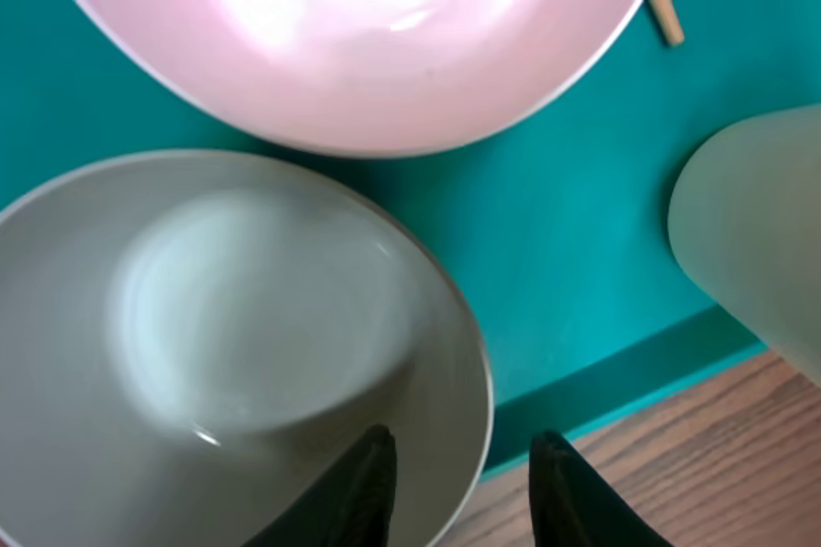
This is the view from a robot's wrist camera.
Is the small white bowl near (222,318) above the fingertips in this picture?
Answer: Yes.
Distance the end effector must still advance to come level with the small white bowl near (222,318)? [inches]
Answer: I'd say 2.1 in.
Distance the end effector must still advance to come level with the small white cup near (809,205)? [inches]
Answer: I'd say 0.8 in.
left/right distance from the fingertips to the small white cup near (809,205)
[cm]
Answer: For the small white cup near (809,205): 6.7 cm to the right.
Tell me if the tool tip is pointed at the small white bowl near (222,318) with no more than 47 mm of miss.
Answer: no
